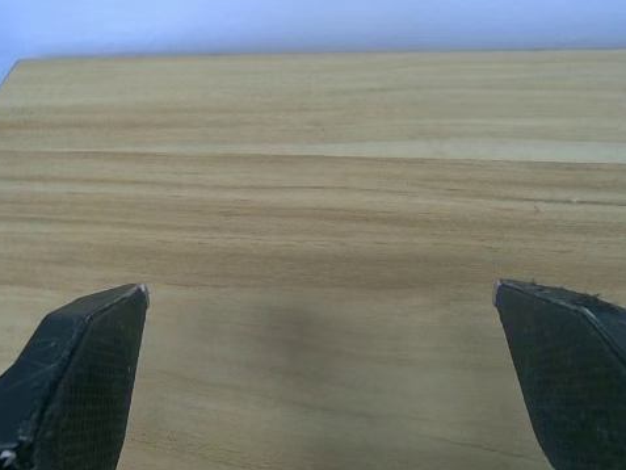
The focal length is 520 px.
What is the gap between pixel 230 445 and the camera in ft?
0.409

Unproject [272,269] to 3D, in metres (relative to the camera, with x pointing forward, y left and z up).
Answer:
(0.157, 0.012, -0.011)

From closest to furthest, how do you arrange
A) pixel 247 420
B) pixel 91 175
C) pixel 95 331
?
pixel 95 331, pixel 247 420, pixel 91 175

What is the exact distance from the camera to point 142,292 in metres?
0.096

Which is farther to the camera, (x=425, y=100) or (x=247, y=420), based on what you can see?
(x=425, y=100)

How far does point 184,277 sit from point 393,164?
0.259ft

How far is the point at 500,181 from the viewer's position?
0.557ft

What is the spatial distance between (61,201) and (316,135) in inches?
3.71

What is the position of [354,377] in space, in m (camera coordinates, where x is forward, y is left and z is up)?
(0.133, -0.011, -0.037)

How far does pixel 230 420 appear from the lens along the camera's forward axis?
5.06 inches

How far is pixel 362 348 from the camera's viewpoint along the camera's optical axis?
0.451 ft

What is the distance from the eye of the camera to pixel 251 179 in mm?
181

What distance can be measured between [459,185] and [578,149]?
0.041 meters

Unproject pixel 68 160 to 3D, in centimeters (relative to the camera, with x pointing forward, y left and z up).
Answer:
(19.4, 9.3, 2.8)

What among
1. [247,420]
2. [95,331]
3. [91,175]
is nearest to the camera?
[95,331]

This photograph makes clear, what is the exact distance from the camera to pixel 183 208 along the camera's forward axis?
17.5cm

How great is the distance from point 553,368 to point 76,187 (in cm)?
16.4

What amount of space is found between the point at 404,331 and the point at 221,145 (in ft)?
0.325

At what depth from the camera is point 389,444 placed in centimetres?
12.2

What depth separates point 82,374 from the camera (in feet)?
0.220

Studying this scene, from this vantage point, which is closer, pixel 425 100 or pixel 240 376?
pixel 240 376

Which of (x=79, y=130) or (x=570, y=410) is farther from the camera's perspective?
(x=79, y=130)

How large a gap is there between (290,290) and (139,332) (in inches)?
2.53
